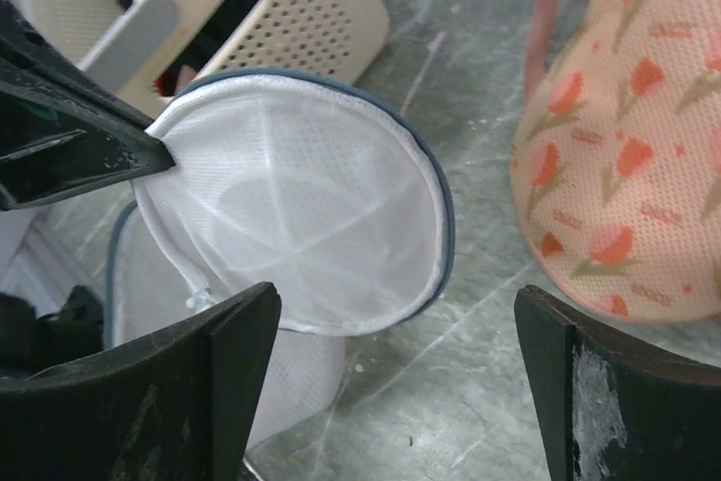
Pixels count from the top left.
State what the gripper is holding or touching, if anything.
A dark gripper finger at the upper left appears to be touching the edge of a white mesh item with dark blue-grey trim.
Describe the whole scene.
Dark gripper parts reach in from the left and the bottom corners over a grey, marble-patterned surface. A white mesh item with dark trim is near the upper-left finger, and a peach mesh item with orange-pink flowers lies on the right. A cream-coloured container with holes in its side is at the top left.
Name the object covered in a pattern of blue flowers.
The patterned mesh fabric has orange-pink flowers, not blue ones.
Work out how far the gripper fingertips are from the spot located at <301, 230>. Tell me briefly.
0.075 m away.
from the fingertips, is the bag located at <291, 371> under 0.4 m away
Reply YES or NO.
YES
